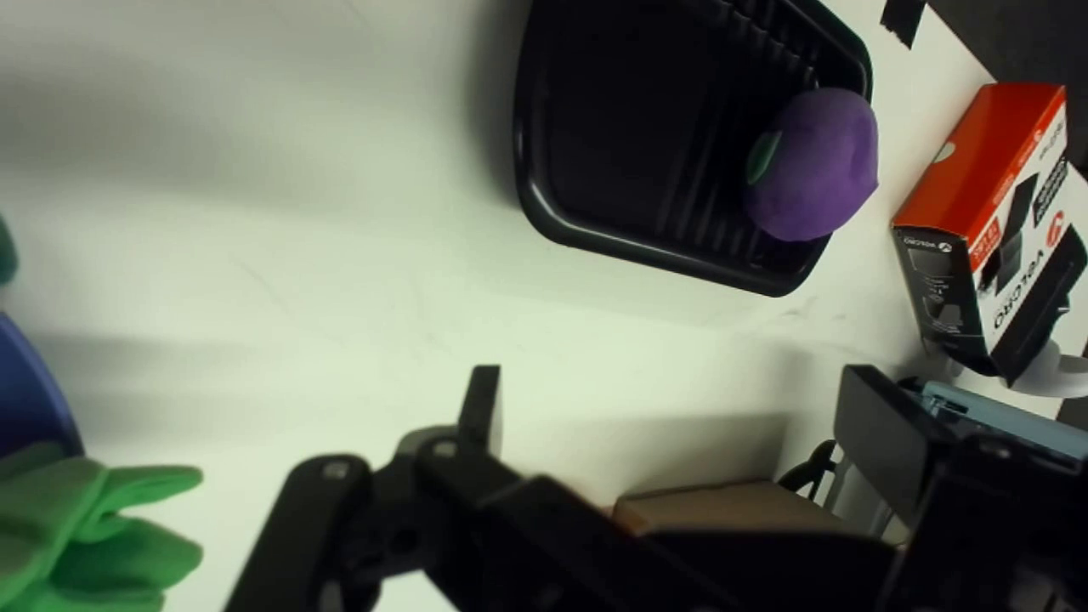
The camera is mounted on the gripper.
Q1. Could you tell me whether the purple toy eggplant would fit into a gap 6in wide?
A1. yes

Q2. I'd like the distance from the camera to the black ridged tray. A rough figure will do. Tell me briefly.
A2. I'd say 11in.

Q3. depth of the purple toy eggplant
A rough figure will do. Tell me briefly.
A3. I'd estimate 13in.

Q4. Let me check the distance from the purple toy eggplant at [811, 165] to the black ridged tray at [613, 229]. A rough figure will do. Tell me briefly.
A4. approx 5in

